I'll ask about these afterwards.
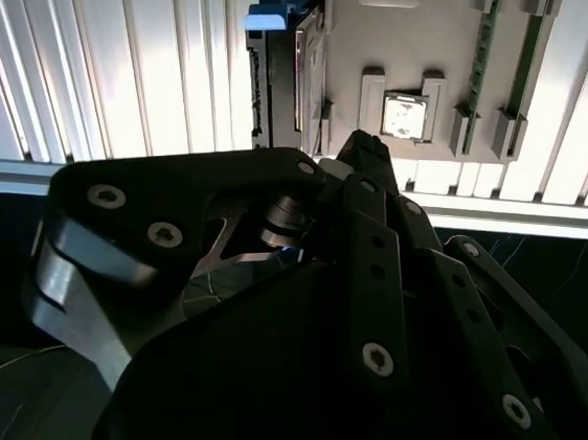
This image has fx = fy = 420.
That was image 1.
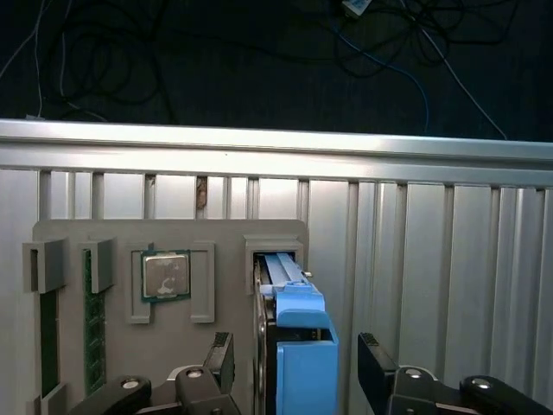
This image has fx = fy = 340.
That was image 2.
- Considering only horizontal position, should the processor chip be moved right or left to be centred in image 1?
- left
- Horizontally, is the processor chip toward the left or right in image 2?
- left
